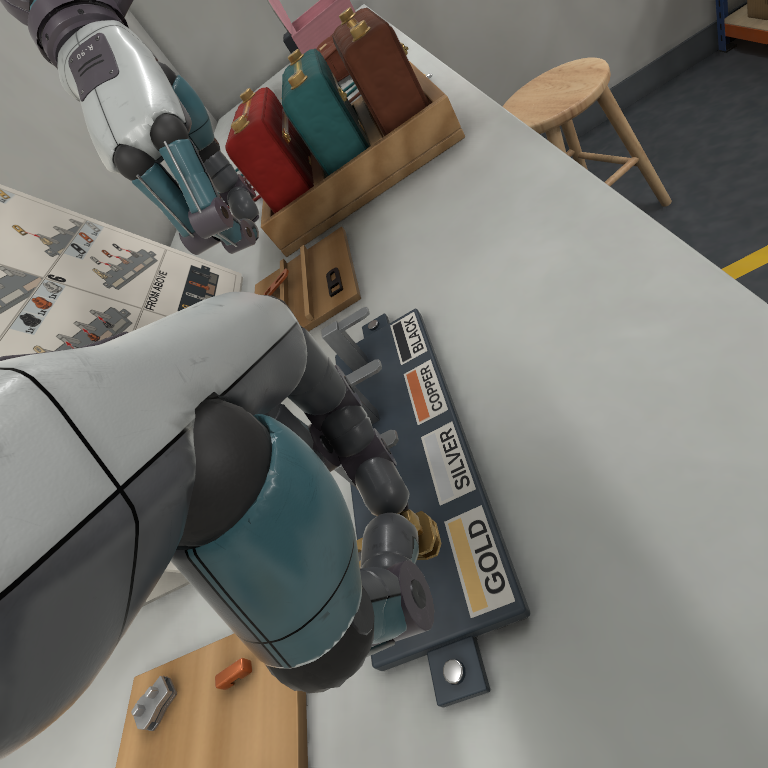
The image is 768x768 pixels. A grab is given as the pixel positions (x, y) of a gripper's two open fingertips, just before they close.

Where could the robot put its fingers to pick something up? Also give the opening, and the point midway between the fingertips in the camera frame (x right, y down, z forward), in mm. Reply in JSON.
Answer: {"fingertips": [[235, 648], [239, 703]], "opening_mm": 30, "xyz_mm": [-81, 160, 265]}

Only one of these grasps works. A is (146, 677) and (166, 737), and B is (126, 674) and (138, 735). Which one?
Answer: A

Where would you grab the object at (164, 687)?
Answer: [[148, 678], [166, 732]]

